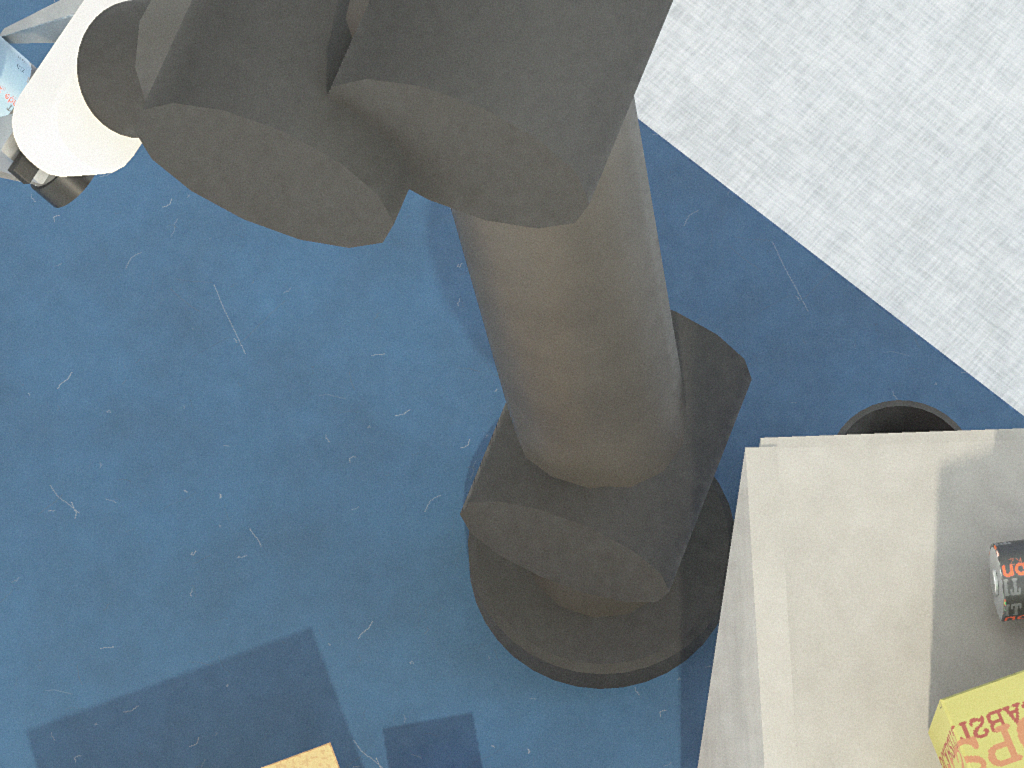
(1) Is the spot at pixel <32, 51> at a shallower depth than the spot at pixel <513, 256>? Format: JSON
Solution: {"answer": false}
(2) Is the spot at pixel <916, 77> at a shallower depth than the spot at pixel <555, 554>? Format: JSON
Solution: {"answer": false}
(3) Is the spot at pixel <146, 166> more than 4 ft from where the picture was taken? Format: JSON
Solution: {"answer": true}
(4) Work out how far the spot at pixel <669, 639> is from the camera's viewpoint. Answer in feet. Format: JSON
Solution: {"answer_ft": 6.1}
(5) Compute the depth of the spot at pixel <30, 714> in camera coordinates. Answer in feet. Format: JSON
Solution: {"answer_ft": 6.2}
